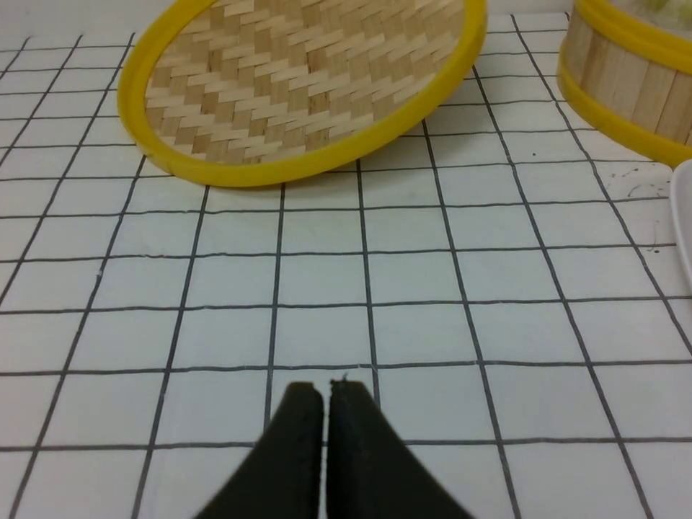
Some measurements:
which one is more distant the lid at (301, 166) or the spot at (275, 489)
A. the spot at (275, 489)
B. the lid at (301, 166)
B.

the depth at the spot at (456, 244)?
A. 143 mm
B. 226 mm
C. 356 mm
C.

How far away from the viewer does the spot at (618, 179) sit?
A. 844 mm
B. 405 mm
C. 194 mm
B.

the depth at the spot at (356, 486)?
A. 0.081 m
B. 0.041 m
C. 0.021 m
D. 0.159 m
A.

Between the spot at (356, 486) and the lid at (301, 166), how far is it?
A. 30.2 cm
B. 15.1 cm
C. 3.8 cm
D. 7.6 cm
A.

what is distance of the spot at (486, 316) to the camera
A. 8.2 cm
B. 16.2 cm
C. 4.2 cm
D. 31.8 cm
D.

